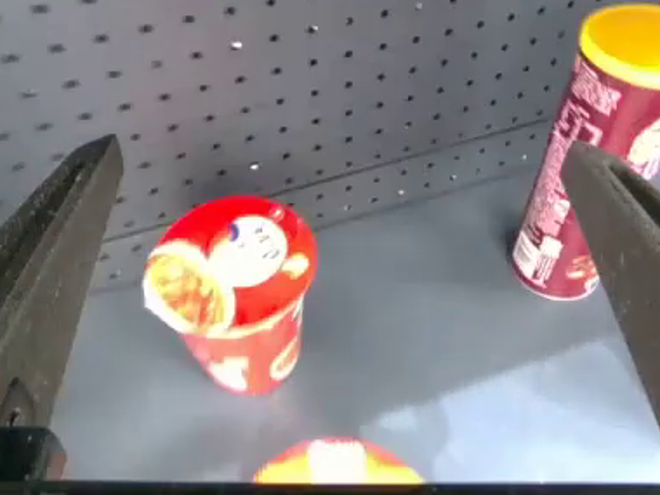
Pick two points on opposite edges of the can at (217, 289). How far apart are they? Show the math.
Actual span ≈ 9.1 cm
Opposite edges: (144, 275), (302, 306)
Apparent span = √((302 − 144)² + (306 − 275)²) = 161 px
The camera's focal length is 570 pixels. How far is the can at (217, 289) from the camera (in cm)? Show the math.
Depth = focal length × actual span ÷ apparent span = 570 × 9.1 ÷ 161 = 32.2 cm
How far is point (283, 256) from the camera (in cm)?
32.6
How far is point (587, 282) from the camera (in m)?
0.403
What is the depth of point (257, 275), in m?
0.317
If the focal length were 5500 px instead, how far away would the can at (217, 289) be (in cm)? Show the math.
Depth = focal length × actual span ÷ apparent span = 5500 × 9.1 ÷ 161 = 310.9 cm
